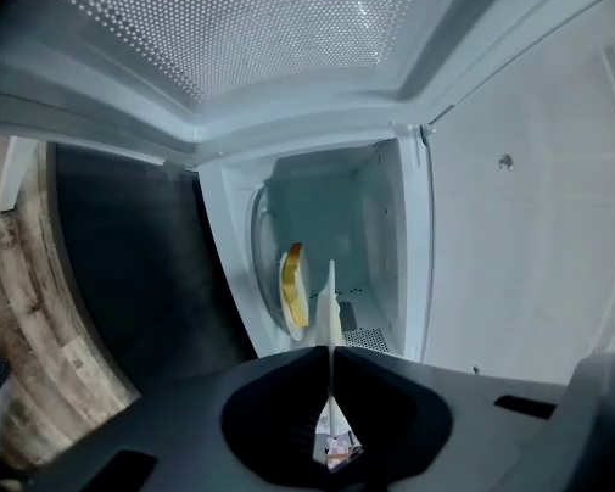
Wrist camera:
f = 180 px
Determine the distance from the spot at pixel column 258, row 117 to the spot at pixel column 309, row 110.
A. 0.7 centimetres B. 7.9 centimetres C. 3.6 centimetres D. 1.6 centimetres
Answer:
C.
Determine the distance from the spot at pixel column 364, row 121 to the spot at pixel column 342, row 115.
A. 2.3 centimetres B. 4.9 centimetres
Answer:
A.
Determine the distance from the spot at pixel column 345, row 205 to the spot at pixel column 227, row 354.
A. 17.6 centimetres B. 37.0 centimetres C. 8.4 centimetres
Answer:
B.
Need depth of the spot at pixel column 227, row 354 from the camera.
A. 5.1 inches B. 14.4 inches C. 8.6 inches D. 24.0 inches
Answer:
C.
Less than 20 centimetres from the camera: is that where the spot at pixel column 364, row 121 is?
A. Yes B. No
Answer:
A.
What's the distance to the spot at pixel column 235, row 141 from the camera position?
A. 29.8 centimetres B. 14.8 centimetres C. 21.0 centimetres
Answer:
B.
